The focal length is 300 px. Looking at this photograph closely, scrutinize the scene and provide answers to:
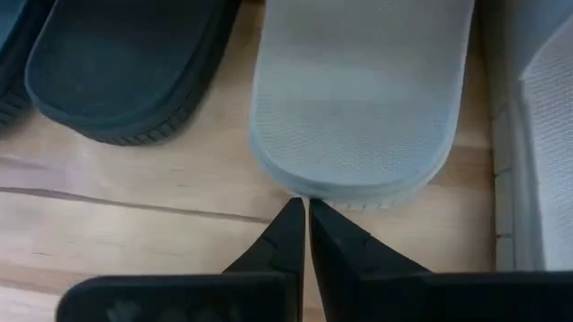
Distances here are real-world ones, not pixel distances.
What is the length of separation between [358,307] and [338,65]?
9.8 cm

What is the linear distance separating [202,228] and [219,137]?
44mm

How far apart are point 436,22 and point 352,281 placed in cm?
11.8

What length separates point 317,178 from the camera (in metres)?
0.115

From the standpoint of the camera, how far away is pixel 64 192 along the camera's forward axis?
14.7cm

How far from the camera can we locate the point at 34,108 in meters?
0.158

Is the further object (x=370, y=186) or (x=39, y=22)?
(x=39, y=22)

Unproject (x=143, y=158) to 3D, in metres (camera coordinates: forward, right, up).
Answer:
(0.148, -0.072, 0.001)

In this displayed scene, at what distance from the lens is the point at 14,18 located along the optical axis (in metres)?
0.143

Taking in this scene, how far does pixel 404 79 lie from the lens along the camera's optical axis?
12.2 centimetres

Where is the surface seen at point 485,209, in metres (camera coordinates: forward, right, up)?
(0.128, 0.086, -0.021)

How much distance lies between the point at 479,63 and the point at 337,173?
0.307ft

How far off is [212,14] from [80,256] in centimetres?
13.1

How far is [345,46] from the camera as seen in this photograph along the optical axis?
5.05 inches

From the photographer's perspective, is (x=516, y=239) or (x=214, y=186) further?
(x=214, y=186)

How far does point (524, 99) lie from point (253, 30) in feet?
0.415

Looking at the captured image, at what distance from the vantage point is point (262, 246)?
70 mm

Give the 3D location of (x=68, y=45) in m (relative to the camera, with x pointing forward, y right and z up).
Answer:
(0.134, -0.100, 0.053)

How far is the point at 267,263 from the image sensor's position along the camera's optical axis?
0.062 meters

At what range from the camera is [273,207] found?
0.137 metres
